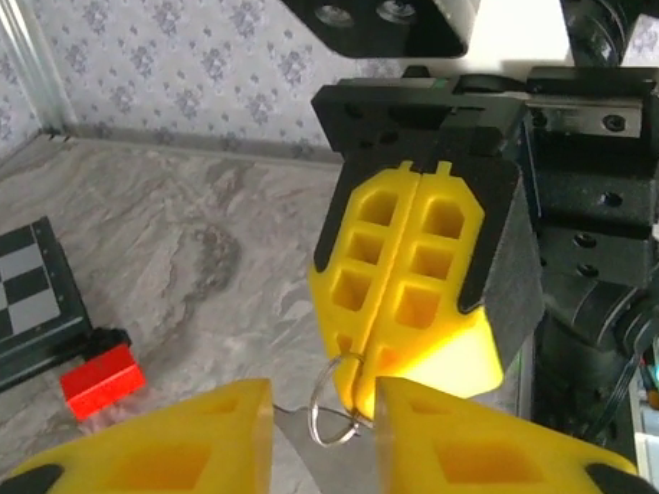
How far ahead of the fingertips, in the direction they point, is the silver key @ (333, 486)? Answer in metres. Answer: 0.208 m.
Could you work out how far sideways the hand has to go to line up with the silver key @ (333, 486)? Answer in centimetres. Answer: Right 1.0 cm.
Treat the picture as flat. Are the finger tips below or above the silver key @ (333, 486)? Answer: Above.
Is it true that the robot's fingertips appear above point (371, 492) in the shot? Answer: Yes.
